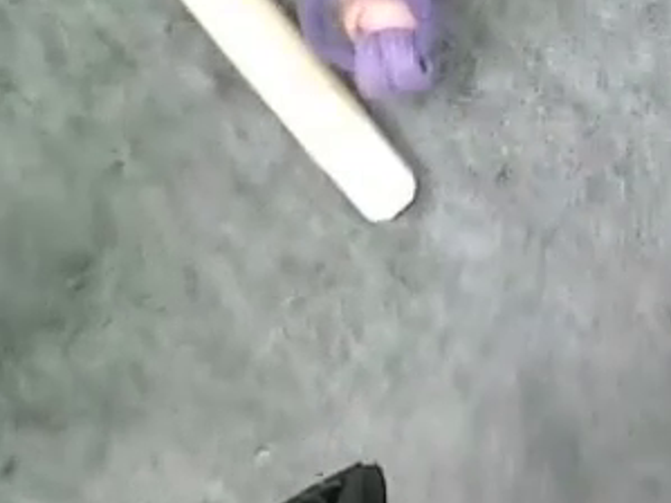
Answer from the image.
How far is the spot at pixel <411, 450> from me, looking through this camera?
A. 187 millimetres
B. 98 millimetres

A

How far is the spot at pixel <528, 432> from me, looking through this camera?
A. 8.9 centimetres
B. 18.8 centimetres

B

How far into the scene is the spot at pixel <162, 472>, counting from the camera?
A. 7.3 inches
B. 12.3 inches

A

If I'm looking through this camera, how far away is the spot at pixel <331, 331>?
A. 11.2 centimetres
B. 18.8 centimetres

B

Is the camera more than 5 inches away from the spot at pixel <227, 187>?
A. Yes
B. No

A

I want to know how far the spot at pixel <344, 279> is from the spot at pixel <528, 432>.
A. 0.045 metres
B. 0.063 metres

A

